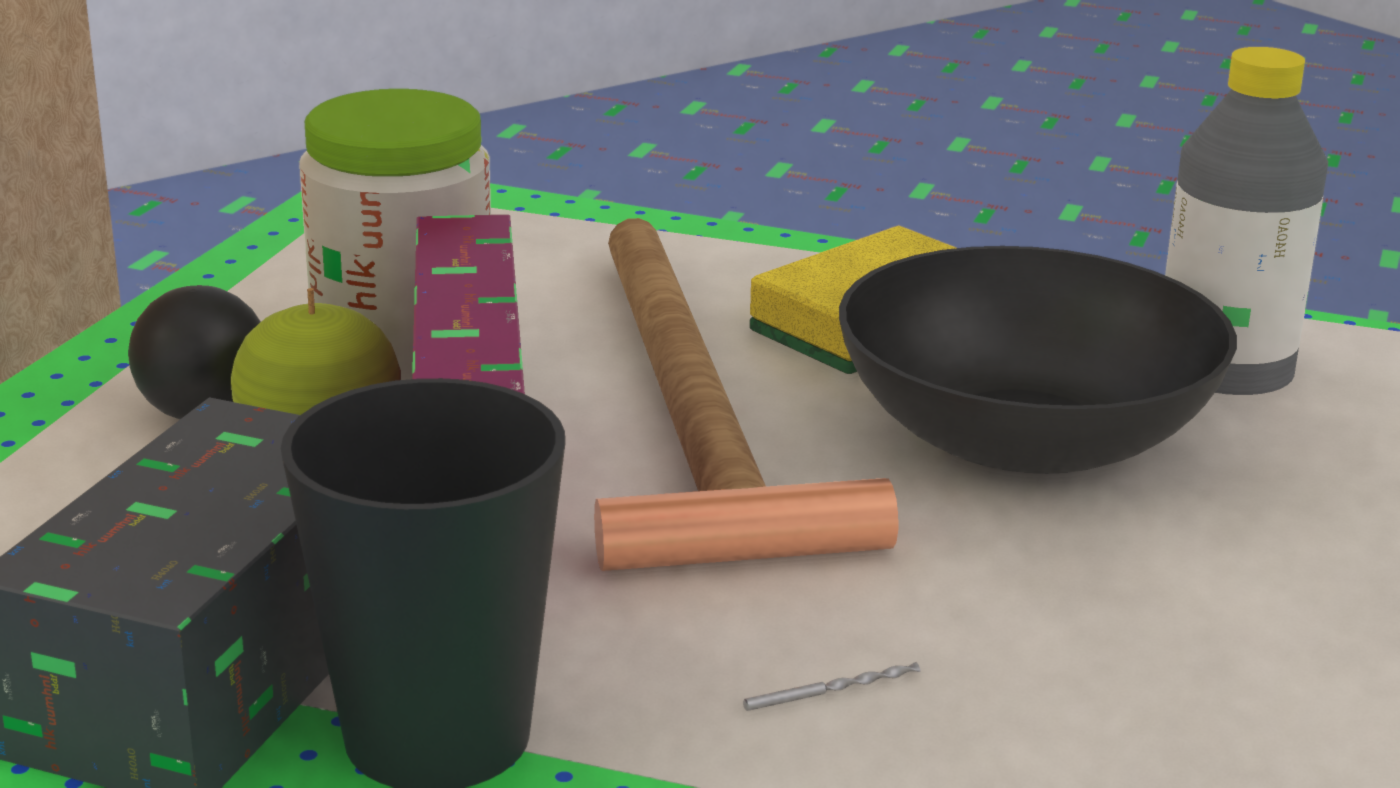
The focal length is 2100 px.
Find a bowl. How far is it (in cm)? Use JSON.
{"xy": [1035, 354], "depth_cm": 92.1}
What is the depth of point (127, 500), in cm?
67.9
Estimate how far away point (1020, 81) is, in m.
4.253
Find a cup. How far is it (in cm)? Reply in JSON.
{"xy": [429, 572], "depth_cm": 60.6}
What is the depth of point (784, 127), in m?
3.972
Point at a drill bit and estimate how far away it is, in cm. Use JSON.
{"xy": [823, 687], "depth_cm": 70.2}
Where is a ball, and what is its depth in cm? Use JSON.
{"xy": [188, 347], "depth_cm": 84.0}
